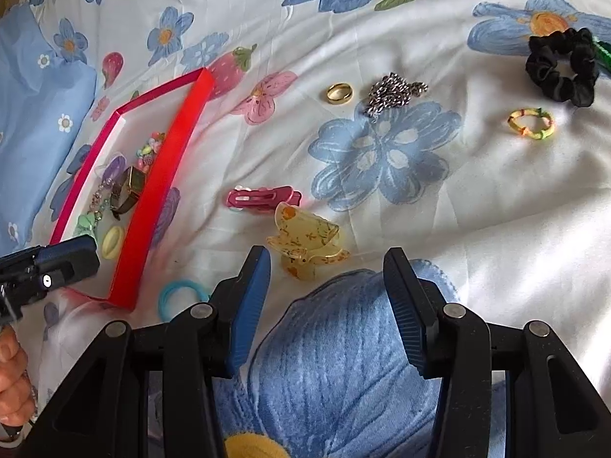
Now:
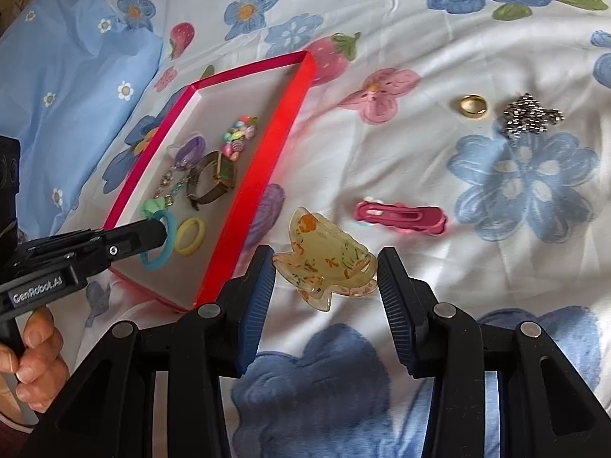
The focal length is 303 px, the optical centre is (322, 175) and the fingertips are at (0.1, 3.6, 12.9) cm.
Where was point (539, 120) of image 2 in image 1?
[401, 95]
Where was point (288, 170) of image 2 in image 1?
[184, 174]
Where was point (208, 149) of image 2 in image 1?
[127, 166]
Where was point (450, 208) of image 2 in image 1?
[307, 186]
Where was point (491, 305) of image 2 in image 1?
[339, 269]
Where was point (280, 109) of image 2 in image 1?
[176, 122]
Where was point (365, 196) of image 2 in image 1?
[236, 186]
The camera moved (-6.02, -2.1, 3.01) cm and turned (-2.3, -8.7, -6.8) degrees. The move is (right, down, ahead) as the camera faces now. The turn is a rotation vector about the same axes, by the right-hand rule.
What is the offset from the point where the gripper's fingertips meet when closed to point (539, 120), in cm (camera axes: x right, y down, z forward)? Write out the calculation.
Match in image 1: (401, 95)
Lens distortion: too large to triangulate
Depth ≈ 18.2 cm
Right of the camera ≈ 16.3 cm
Down from the camera ≈ -4.1 cm
From the fingertips = (right, down, depth) − fingertips = (16.3, -4.1, 18.2) − (0.1, 3.6, 12.9) = (16.2, -7.7, 5.3) cm
If I closed now, would that point be between the fingertips? no
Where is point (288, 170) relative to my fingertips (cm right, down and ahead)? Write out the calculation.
Match in image 1: (184, 174)
Lens distortion: too large to triangulate
Depth ≈ 25.6 cm
Right of the camera = (x − centre x) × depth / focal length = (288 − 322) × 25.6 / 303 = -2.9 cm
Down from the camera = (y − centre y) × depth / focal length = (170 − 175) × 25.6 / 303 = -0.4 cm
From the fingertips = (right, down, depth) − fingertips = (-2.9, -0.4, 25.6) − (0.1, 3.6, 12.9) = (-3.0, -4.0, 12.7) cm
If I closed now, would that point be between the fingertips? no
